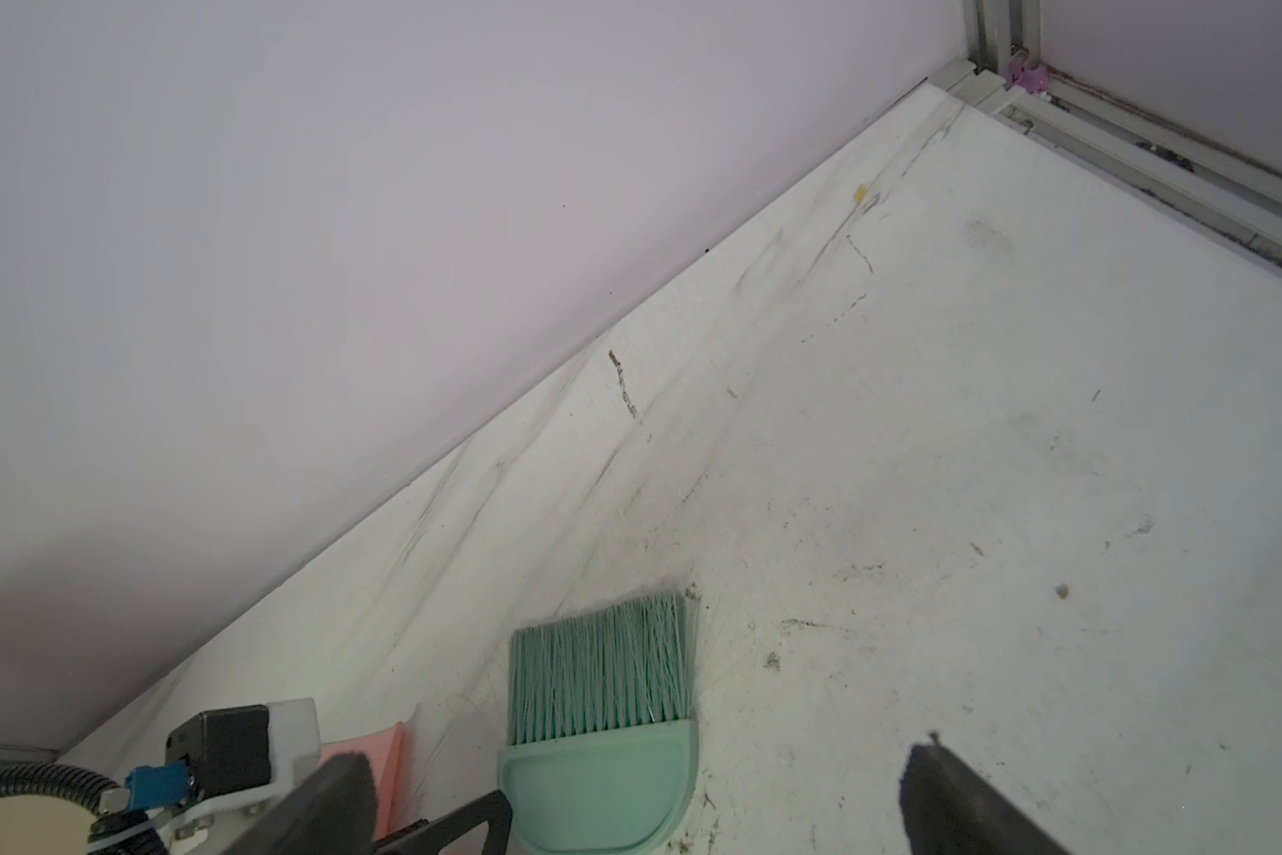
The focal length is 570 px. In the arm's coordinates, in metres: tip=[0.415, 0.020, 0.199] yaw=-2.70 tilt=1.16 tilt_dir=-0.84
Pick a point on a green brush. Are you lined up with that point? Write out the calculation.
Green brush: pixel (599, 762)
Spot straight below the gripper: (883, 830)
Error right in the picture ≈ -0.130 m
Error up in the picture ≈ 0.032 m
Picture right, in the arm's axes = (cos(yaw), sin(yaw)) = (cos(-2.70), sin(-2.70)) = (-0.904, -0.427)
Picture up, in the arm's axes = (-sin(yaw), cos(yaw)) = (0.427, -0.904)
Move = error right · picture right + error up · picture up = -0.130 · (-0.904, -0.427) + 0.032 · (0.427, -0.904) = (0.131, 0.027) m
Target = tip + move = (0.415, 0.020) + (0.131, 0.027) = (0.546, 0.047) m
Length of the move = √(0.131² + 0.027²) = 0.134 m
Lined up (within 0.02 m)? 0.134 ≥ 0.02, so no
